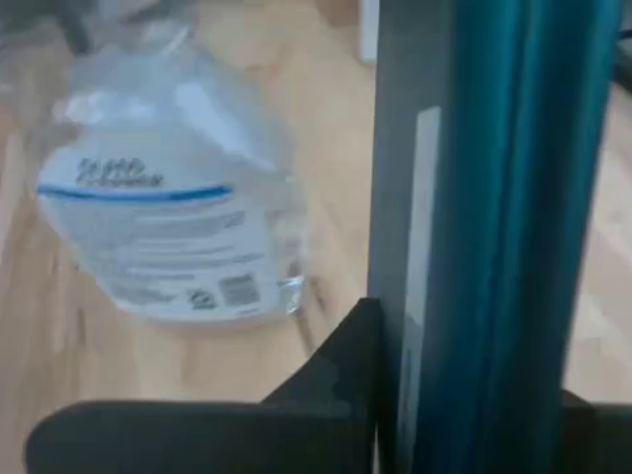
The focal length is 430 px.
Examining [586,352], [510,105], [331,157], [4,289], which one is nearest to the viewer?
[510,105]

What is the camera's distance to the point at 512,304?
4.4 centimetres

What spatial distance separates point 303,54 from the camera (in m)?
0.439

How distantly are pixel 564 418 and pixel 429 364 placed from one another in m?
0.018

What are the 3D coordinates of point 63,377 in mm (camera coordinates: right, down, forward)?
(-136, 76, 241)

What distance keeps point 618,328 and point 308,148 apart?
0.250m

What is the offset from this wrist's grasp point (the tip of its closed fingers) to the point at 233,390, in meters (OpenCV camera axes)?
(-0.063, 0.062, 0.123)

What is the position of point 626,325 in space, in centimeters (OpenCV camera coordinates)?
(18.6, 5.3, 23.9)

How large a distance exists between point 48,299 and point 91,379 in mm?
67

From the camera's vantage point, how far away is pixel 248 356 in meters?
0.242

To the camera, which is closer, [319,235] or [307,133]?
[319,235]

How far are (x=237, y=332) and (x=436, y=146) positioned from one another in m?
0.221

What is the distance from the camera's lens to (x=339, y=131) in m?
0.361

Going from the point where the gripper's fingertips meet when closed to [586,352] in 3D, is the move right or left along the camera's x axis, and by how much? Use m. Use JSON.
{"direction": "right", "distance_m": 0.135}

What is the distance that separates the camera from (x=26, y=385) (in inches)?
9.44

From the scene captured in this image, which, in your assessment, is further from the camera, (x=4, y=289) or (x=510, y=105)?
(x=4, y=289)

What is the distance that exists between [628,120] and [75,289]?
0.456 m

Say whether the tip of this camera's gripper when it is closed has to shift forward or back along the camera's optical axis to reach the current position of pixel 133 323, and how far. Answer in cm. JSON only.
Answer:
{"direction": "forward", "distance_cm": 15.2}

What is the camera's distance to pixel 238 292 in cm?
21.1

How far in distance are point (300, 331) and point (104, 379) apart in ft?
0.356

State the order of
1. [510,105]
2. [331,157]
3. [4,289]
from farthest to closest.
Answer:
[331,157], [4,289], [510,105]

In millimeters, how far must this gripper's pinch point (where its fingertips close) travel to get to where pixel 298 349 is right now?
145

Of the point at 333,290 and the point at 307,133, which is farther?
the point at 307,133

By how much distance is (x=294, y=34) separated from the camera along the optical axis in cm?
46.5

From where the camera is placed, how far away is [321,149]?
1.139 feet

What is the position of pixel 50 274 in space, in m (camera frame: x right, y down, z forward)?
(-0.169, 0.024, 0.285)

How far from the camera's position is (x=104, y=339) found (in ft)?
0.834
